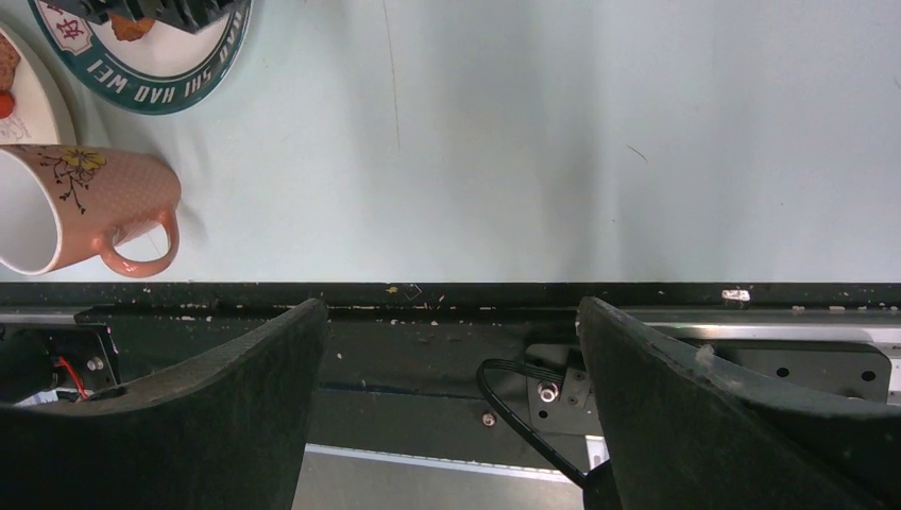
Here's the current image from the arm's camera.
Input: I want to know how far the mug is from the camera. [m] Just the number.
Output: 0.290
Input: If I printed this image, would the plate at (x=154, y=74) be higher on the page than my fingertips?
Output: yes
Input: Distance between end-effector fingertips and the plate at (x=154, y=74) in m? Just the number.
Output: 0.323
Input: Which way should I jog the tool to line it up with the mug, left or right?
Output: left
